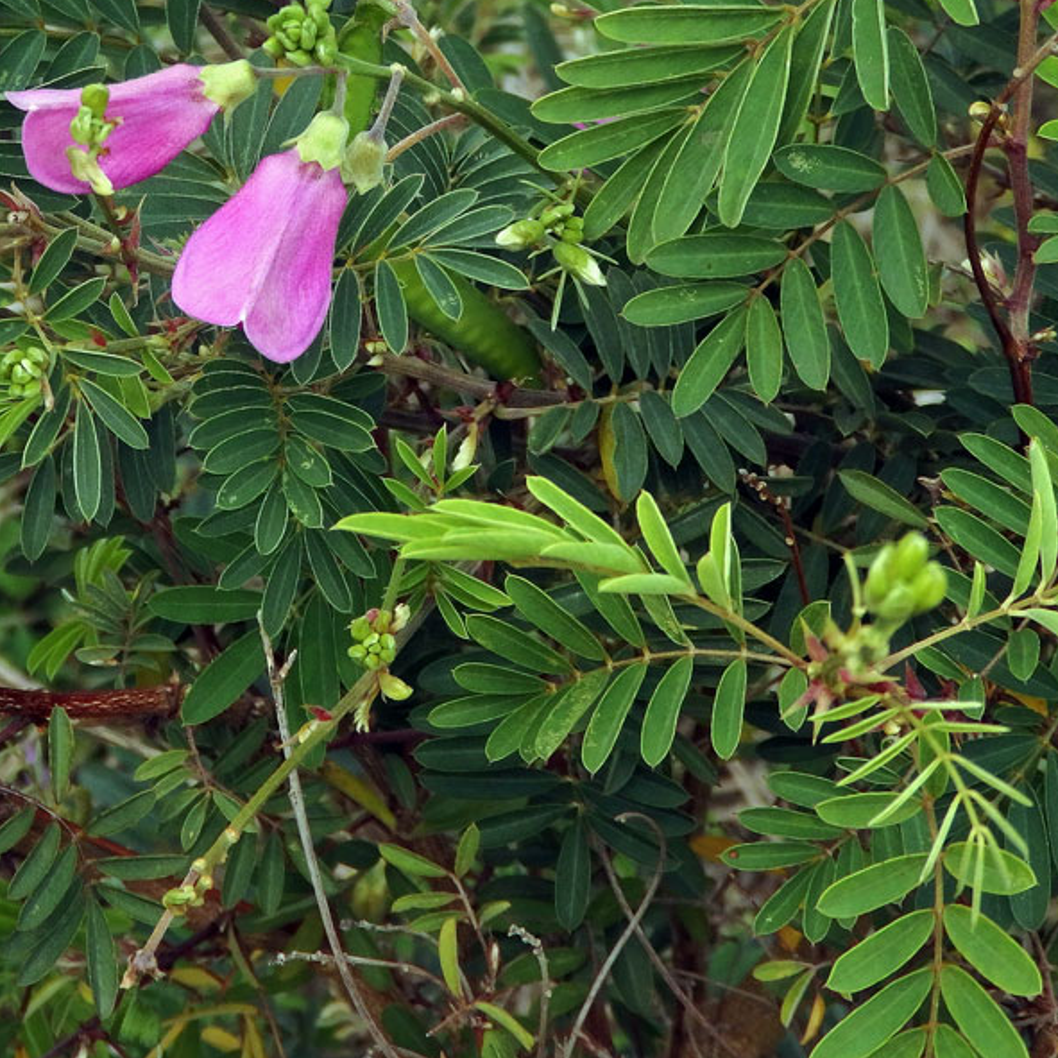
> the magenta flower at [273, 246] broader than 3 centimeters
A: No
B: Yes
A
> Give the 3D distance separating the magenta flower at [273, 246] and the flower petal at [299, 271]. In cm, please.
0.5 centimeters
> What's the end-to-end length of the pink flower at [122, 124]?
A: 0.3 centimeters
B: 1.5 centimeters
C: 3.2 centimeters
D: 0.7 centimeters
C
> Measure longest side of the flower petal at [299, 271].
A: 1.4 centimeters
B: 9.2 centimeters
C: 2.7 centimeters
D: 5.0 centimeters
C
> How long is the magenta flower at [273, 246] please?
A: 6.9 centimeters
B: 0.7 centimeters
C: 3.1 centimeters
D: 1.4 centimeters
C
